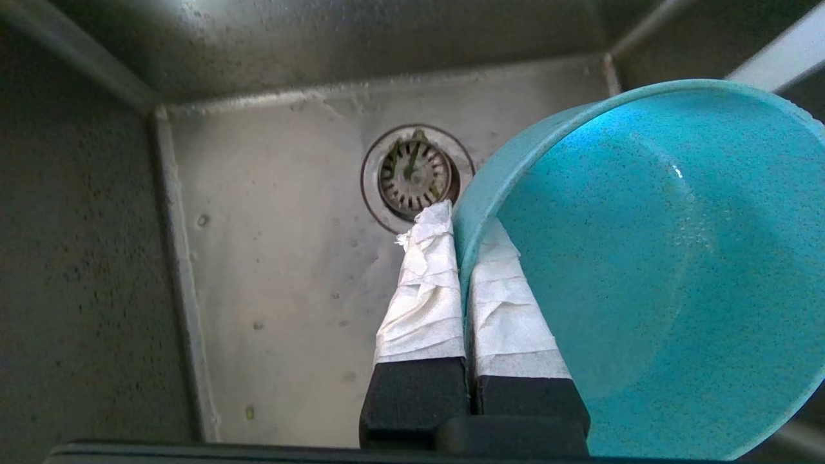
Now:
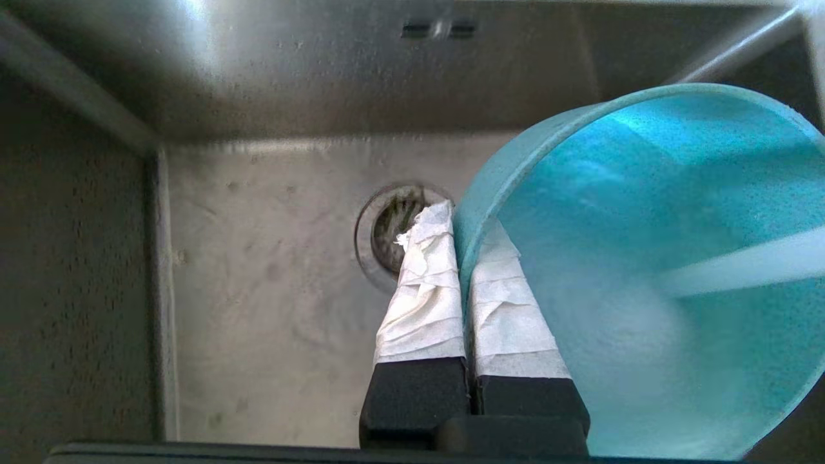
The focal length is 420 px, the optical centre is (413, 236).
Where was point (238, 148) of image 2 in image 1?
[238, 101]
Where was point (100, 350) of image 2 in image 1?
[123, 301]
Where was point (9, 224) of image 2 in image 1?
[20, 170]
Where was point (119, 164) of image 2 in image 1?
[122, 122]
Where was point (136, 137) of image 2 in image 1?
[136, 96]
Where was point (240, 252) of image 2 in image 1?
[250, 206]
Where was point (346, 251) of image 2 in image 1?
[356, 202]
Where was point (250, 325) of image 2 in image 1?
[266, 276]
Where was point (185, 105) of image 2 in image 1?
[180, 55]
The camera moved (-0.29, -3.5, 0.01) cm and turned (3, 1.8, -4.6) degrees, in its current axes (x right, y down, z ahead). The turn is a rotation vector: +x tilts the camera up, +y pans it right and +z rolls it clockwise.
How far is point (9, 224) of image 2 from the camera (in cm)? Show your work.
In image 1: (20, 170)
Lens distortion: small
Without the rotation = (20, 170) rotated by (-3, -1.8, 4.6) degrees = (4, 158)
Parallax in y = 158 - 224 = -66 px
Pixels from centre = 158 - 236 = -78 px
Depth = (focal length × move down - pixels from centre × move ahead) / parallax = (420 × (-3.5) - (-78) × 0.01) / (-66) = (-1470 - (-0.78)) / (-66) = -1469.22 / (-66) = 22.3 cm
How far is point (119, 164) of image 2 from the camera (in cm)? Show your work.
In image 1: (122, 122)
Lens distortion: small
Without the rotation = (122, 122) rotated by (-3, -1.8, 4.6) degrees = (116, 119)
Parallax in y = 119 - 164 = -45 px
Pixels from centre = 119 - 236 = -117 px
Depth = (focal length × move down - pixels from centre × move ahead) / parallax = (420 × (-3.5) - (-117) × 0.01) / (-45) = (-1470 - (-1.17)) / (-45) = -1468.83 / (-45) = 32.6 cm
